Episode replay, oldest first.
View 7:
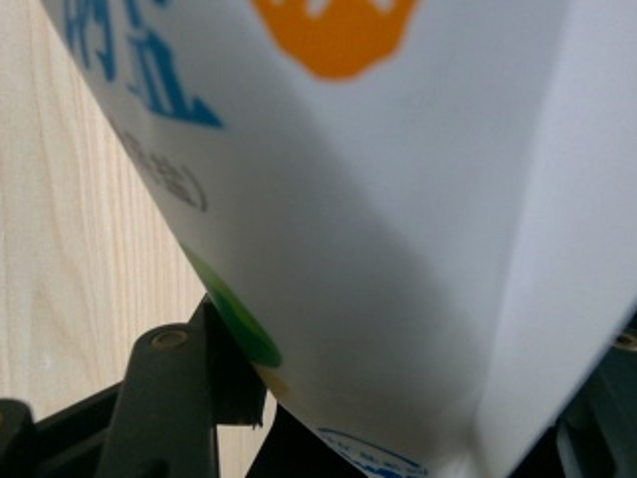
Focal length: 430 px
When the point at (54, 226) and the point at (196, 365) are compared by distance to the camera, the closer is the point at (196, 365).
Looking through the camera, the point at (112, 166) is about 0.229 meters away.
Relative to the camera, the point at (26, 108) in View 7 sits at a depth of 0.178 meters.
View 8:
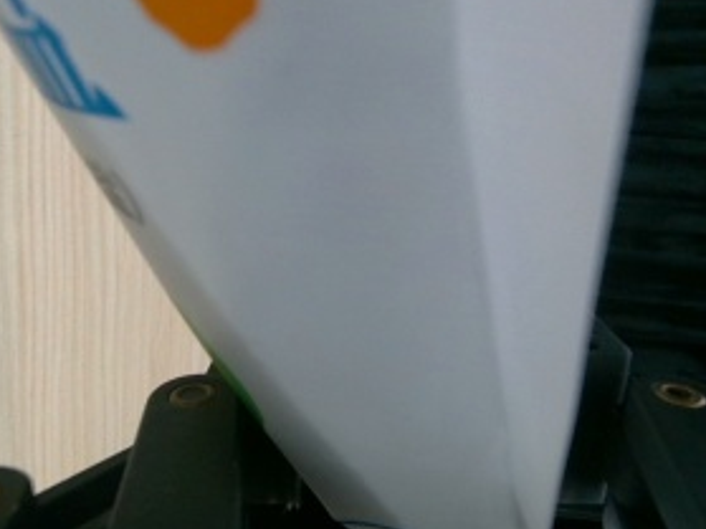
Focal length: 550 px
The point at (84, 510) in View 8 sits 0.066 meters from the camera.
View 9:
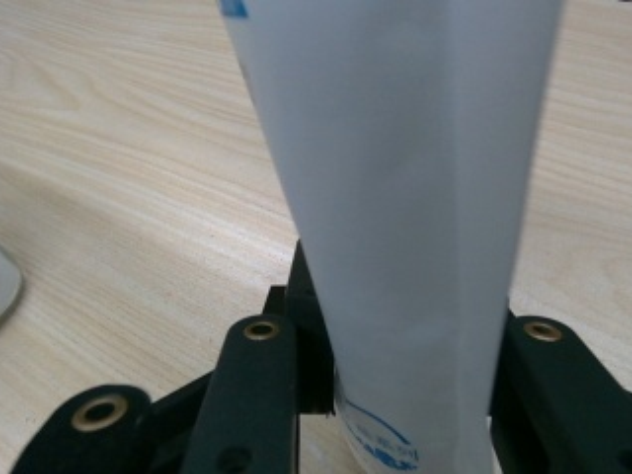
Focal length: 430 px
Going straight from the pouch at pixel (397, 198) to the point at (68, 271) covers 0.169 meters.
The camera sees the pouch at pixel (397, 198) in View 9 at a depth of 0.048 meters.
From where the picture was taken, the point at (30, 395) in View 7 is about 0.189 meters away.
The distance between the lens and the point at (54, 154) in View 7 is 0.193 meters.
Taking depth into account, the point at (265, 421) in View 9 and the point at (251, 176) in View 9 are 0.157 meters apart.
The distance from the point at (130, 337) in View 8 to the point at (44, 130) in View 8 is 0.139 meters.
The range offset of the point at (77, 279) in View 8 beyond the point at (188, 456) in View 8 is 0.215 meters.
